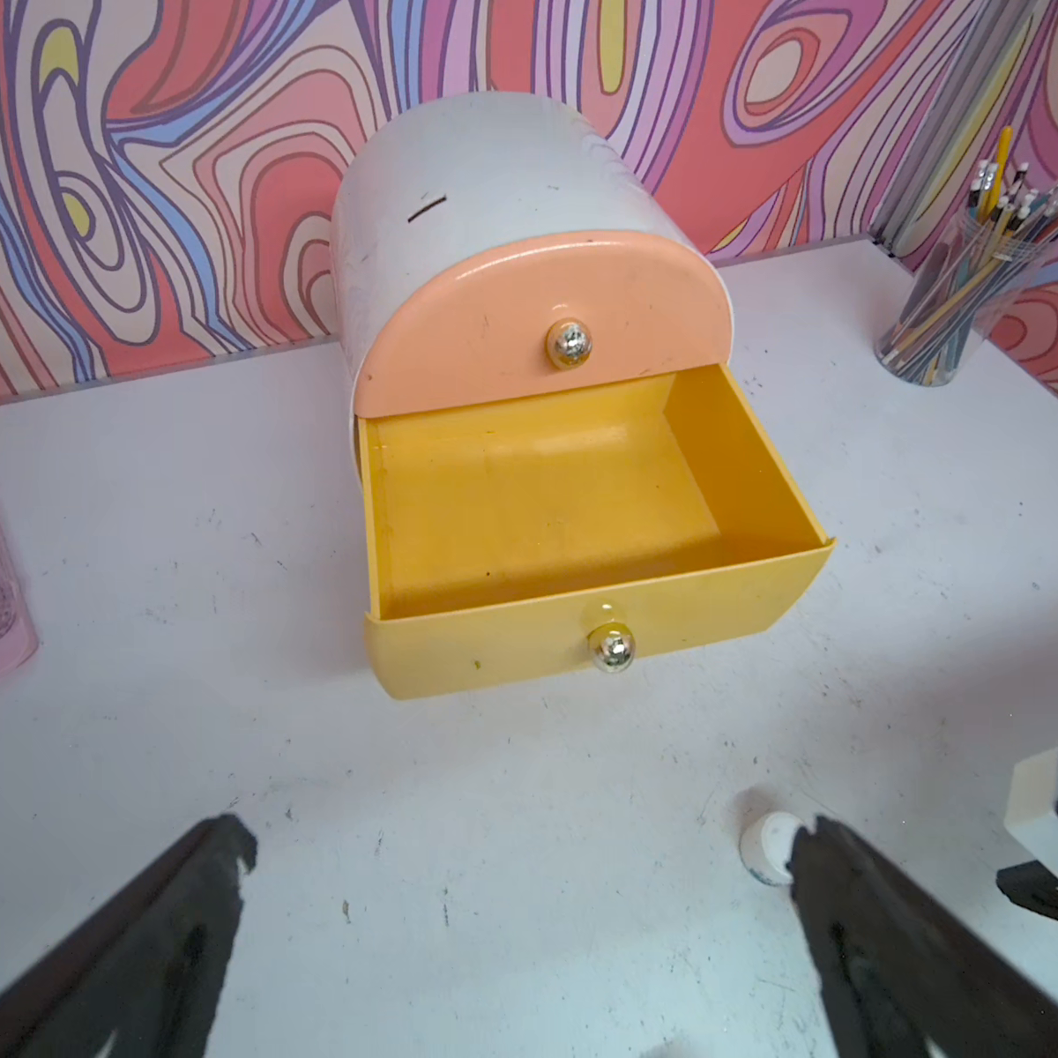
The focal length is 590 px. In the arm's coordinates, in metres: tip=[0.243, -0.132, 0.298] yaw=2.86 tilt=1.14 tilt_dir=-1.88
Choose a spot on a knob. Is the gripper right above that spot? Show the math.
Knob: pixel (609, 641)
Where the gripper would land: (484, 967)
Offset right in the picture ≈ 0.054 m
Offset up in the picture ≈ 0.112 m
Picture right, in the arm's axes = (cos(yaw), sin(yaw)) = (cos(2.86), sin(2.86)) = (-0.961, 0.278)
Picture up, in the arm's axes = (-sin(yaw), cos(yaw)) = (-0.278, -0.961)
Move = offset right × picture right + offset up × picture up = 0.054 × (-0.961, 0.278) + 0.112 × (-0.278, -0.961) = (-0.083, -0.093) m
Goal = tip + move = (0.243, -0.132) + (-0.083, -0.093) = (0.160, -0.225) m
Distance to move = √((-0.083)² + (-0.093)²) = 0.125 m
Lined up (within 0.02 m)? 0.125 ≥ 0.02, so no
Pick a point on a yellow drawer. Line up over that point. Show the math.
Yellow drawer: pixel (568, 512)
Where the gripper would land: (484, 967)
Offset right in the picture ≈ 0.046 m
Offset up in the picture ≈ 0.220 m
Picture right, in the arm's axes = (cos(yaw), sin(yaw)) = (cos(2.86), sin(2.86)) = (-0.961, 0.278)
Picture up, in the arm's axes = (-sin(yaw), cos(yaw)) = (-0.278, -0.961)
Move = offset right × picture right + offset up × picture up = 0.046 × (-0.961, 0.278) + 0.220 × (-0.278, -0.961) = (-0.105, -0.199) m
Goal = tip + move = (0.243, -0.132) + (-0.105, -0.199) = (0.138, -0.331) m
Distance to move = √((-0.105)² + (-0.199)²) = 0.225 m
Lined up before moving (within 0.02 m)? 0.225 ≥ 0.02, so no
